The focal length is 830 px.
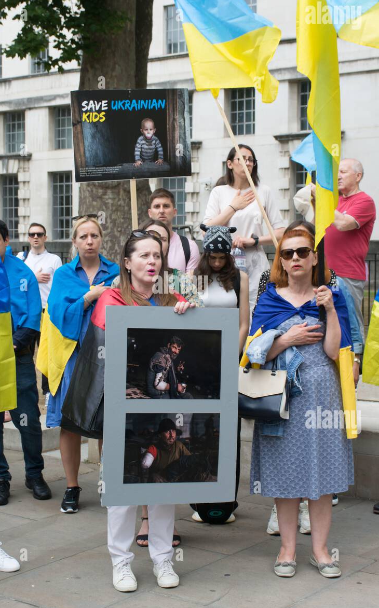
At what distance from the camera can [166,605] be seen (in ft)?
13.5

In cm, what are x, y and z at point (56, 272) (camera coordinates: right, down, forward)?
(-95, -22, 586)

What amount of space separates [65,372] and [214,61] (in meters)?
2.47

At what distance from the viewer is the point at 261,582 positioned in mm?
4483

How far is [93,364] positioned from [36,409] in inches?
81.4

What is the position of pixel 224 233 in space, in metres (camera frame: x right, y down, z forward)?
(0.23, -0.46, 5.34)

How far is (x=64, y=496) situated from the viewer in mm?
6128

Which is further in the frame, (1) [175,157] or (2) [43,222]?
(2) [43,222]

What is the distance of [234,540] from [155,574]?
0.86 meters

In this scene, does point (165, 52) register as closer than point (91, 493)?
No

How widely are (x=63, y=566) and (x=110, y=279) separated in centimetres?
204

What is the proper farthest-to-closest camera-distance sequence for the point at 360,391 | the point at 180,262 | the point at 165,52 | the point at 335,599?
the point at 165,52
the point at 360,391
the point at 180,262
the point at 335,599

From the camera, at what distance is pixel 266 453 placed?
4683mm

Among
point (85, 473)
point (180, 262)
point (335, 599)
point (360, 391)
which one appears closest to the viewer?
point (335, 599)

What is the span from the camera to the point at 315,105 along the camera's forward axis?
4747mm

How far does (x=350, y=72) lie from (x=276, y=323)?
80.7ft

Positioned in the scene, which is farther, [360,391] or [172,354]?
[360,391]

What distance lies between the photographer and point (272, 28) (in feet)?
19.5

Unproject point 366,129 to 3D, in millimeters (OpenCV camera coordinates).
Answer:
(5897, -5811, 27578)

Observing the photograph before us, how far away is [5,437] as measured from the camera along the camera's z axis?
26.0 ft

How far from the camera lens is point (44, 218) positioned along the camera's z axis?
1433 inches

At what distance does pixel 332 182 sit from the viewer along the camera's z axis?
15.8 feet

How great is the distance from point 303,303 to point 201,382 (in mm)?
841
